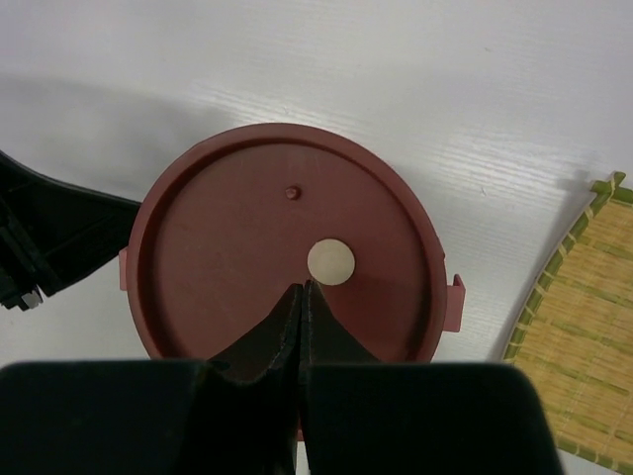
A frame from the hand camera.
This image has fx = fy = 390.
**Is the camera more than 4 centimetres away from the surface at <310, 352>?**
Yes

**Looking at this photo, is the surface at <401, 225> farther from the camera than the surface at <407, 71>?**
No

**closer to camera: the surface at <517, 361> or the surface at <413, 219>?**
The surface at <413, 219>

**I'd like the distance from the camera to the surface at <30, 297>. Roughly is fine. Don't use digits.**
Twenty-one centimetres

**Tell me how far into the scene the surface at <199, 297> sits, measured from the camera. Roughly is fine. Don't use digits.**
Seventeen centimetres

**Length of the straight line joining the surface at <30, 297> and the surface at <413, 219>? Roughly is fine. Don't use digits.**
Twenty centimetres

